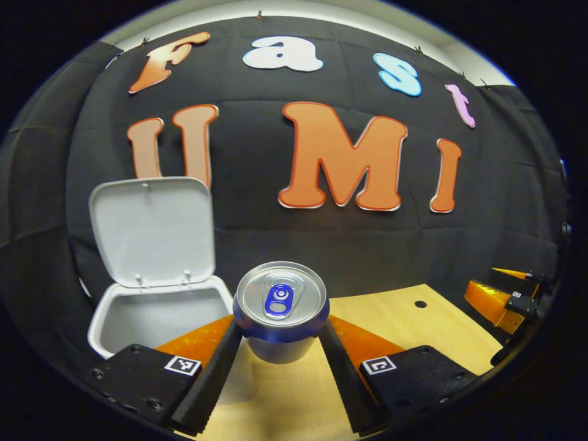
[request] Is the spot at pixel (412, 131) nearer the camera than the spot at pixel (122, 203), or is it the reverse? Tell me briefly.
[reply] The spot at pixel (122, 203) is the nearer one.
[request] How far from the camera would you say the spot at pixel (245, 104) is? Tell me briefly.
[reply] The camera is 442 mm from the spot at pixel (245, 104).
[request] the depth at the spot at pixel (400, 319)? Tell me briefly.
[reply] Roughly 493 mm from the viewpoint.
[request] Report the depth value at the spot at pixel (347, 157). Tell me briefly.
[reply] Somewhere near 503 mm.
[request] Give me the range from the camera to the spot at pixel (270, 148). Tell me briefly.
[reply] I'd estimate 489 mm.
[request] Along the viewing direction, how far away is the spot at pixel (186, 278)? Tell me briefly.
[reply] The spot at pixel (186, 278) sits about 321 mm away.
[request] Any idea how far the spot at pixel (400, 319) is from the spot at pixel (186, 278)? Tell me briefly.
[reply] About 628 mm, straight-line.
